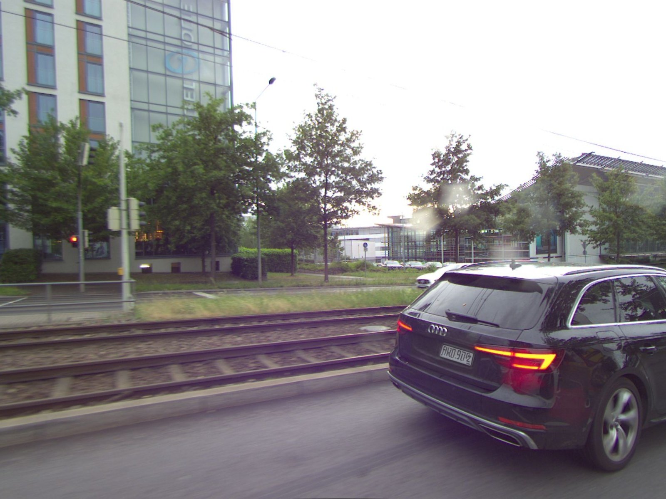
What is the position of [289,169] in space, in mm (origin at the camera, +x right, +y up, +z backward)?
(-2872, 5040, -27133)

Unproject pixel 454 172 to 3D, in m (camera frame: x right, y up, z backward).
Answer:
(9.20, 5.55, -30.75)

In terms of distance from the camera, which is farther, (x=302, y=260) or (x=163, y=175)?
(x=302, y=260)

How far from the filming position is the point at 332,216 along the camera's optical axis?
29204 millimetres

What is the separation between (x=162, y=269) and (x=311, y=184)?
14.9 metres

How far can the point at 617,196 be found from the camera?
152ft

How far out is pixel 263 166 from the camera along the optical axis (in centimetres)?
2242

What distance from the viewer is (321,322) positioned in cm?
951

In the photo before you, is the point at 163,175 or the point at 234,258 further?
the point at 234,258

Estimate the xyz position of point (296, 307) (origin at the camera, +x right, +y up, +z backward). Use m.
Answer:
(-1.05, -1.61, -11.83)

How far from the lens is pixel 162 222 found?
84.6 ft

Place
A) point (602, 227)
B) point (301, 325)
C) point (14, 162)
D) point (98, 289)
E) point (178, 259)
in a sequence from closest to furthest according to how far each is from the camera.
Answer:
point (301, 325)
point (98, 289)
point (14, 162)
point (178, 259)
point (602, 227)

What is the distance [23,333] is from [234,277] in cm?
1794

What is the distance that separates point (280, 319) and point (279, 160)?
45.4 feet

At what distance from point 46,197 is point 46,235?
363 centimetres

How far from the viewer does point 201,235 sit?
96.9 feet

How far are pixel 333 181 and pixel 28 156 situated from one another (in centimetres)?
1844

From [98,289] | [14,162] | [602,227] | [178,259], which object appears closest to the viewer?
[98,289]

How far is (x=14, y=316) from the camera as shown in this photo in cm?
1009

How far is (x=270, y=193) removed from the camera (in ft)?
72.0

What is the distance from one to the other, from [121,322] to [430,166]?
1137 inches

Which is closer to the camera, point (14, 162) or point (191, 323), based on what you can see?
point (191, 323)

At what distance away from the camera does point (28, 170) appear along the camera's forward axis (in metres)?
24.2
